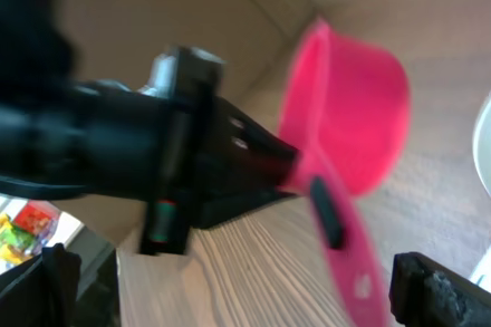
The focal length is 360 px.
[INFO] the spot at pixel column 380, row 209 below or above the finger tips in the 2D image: above
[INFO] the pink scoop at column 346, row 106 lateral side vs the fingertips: right
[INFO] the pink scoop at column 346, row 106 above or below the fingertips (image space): above
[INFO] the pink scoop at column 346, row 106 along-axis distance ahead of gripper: 81 millimeters
